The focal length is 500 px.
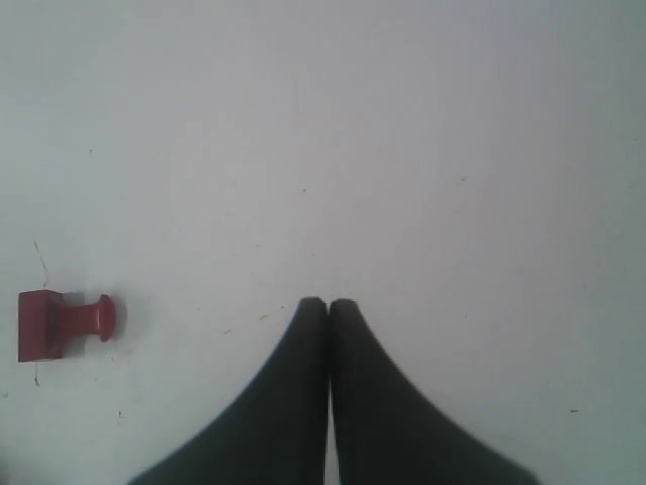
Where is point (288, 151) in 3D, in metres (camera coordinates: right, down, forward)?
(-0.023, -0.048, 0.341)

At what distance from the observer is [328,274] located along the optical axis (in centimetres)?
31.4

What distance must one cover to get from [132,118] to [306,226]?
0.153 metres

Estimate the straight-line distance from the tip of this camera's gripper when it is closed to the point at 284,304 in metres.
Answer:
0.194

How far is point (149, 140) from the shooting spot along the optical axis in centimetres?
35.5

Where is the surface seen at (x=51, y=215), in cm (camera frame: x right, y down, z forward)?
(-18.7, -0.3, 34.7)

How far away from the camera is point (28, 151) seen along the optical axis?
364mm

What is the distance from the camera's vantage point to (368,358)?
0.090 m

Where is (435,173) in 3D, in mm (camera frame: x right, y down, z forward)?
(74, -31, 325)

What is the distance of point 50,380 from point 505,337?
28.0cm

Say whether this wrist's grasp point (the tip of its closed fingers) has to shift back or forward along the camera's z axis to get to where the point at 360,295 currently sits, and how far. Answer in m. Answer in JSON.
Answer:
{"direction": "forward", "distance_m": 0.188}

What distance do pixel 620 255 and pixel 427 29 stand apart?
195 mm

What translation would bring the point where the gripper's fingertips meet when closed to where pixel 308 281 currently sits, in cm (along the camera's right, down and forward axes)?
(-1.0, 0.5, 19.4)

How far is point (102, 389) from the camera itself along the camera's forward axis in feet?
1.015

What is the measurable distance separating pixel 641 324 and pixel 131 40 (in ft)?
1.284

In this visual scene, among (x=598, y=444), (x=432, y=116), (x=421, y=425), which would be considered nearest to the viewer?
(x=421, y=425)

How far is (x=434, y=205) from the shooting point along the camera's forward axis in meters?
0.319

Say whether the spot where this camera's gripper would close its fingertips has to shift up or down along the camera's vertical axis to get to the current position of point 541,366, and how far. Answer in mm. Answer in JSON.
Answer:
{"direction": "down", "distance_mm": 49}

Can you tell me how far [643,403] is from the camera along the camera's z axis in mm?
274

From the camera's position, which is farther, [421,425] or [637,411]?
[637,411]

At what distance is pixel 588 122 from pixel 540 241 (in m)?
0.087

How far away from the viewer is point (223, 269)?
323 mm

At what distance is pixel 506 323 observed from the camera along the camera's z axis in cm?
29.4

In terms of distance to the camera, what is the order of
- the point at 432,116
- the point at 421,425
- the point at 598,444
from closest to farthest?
the point at 421,425 < the point at 598,444 < the point at 432,116

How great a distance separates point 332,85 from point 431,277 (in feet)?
0.492

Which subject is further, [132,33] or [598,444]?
[132,33]

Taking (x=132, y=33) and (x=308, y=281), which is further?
(x=132, y=33)
